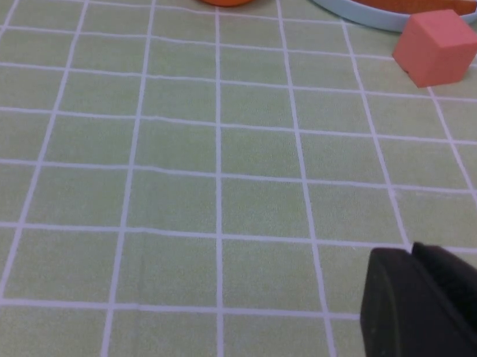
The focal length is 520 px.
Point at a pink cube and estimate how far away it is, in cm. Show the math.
Position in the image: (437, 47)
Opposite edges: (408, 20), (463, 77)
Apparent size = sqrt((463 - 408)^2 + (77 - 20)^2) = 79 px
True size ≈ 5.4 cm
Distance from the camera = focal length * true size / apparent size = 520 * 5.4 / 79 = 35.5 cm
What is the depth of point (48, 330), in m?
0.212
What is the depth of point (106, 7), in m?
0.372
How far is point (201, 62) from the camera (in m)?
0.341
